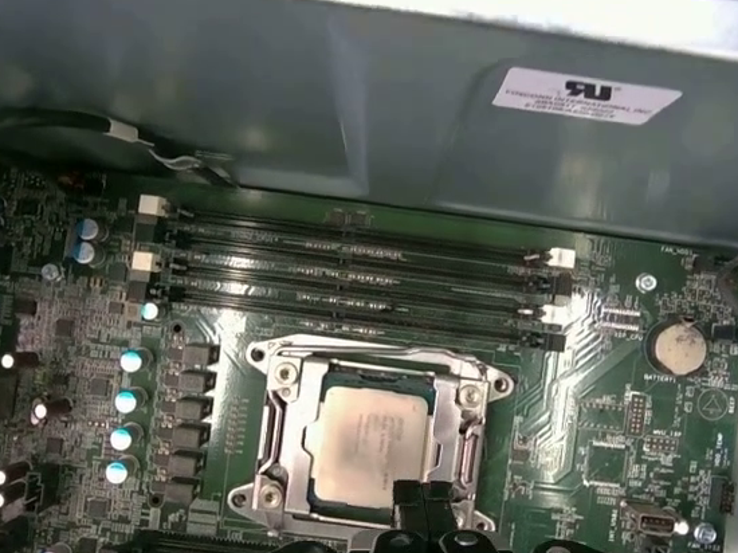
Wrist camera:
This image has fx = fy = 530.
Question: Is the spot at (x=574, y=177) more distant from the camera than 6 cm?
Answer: Yep

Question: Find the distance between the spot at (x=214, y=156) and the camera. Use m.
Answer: ~0.188 m

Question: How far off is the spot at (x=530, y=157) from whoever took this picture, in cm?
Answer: ~13.4 cm

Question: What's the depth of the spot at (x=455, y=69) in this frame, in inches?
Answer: ~3.7 in

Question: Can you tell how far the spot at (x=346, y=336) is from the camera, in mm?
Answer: ~204 mm

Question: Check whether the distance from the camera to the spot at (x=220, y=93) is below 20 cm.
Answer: Yep

